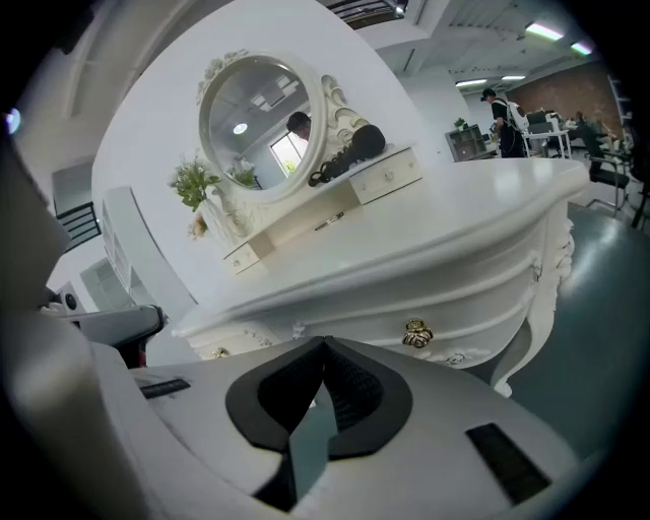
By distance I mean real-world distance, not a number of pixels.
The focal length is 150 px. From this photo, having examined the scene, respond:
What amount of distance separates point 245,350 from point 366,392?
310 mm

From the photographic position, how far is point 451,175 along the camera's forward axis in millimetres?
214

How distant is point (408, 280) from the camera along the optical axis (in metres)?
0.107

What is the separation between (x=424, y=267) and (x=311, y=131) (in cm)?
50.7

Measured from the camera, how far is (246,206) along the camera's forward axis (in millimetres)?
546

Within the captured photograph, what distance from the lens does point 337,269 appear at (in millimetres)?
133

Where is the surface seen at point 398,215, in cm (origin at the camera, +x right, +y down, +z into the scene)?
(8.9, -5.2, 17.3)

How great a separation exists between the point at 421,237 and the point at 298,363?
11.9cm

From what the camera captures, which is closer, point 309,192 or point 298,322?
point 298,322

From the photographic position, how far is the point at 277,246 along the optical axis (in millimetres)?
584

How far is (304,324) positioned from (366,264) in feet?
0.402

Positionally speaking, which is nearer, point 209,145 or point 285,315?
point 285,315

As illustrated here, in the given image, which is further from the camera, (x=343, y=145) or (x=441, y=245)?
(x=343, y=145)

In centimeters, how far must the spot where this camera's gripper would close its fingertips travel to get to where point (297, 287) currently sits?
5.5

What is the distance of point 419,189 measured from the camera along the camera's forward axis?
0.773 ft

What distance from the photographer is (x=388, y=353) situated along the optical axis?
0.258ft

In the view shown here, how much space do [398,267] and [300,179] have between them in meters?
0.461

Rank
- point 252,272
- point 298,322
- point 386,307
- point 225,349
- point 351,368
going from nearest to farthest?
point 351,368 < point 386,307 < point 298,322 < point 225,349 < point 252,272

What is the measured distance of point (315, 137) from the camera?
0.392 m

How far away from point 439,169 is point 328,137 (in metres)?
0.329

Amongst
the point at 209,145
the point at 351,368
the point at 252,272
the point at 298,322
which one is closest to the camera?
the point at 351,368

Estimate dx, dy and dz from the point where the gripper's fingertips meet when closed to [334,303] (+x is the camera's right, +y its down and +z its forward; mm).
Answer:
(15, -10, 39)

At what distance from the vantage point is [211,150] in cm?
47.5

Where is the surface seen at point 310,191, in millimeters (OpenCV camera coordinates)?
(-51, -218, 471)

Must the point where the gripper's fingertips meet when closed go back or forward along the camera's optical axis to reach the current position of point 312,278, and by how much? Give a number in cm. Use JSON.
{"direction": "forward", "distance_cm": 3.8}

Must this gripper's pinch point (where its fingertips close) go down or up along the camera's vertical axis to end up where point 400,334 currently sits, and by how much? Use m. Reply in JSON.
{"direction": "down", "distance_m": 0.032}

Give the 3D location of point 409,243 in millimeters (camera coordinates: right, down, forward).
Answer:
(63, -12, 107)
